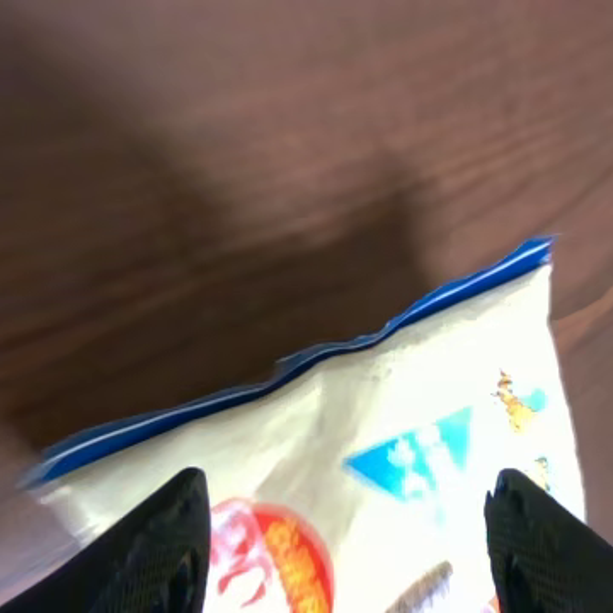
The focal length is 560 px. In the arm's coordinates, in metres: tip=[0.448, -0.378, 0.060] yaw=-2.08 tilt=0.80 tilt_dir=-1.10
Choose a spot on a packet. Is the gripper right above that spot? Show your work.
Packet: at (353, 452)
Where the gripper would land: (281, 485)
Error right in the image ≈ 0.014 m
Error up in the image ≈ 0.006 m
Image right, in the arm's axes = (cos(yaw), sin(yaw)) = (cos(-2.08), sin(-2.08)) = (-0.487, -0.873)
Image up, in the arm's axes = (-sin(yaw), cos(yaw)) = (0.873, -0.487)
Move = error right · image right + error up · image up = 0.014 · (-0.487, -0.873) + 0.006 · (0.873, -0.487) = (-0.002, -0.015) m
Target = tip + move = (0.448, -0.378) + (-0.002, -0.015) = (0.446, -0.393) m
Length of the move = √((-0.002)² + (-0.015)²) = 0.015 m
Lined up (within 0.02 m)? 0.015 < 0.02, so yes
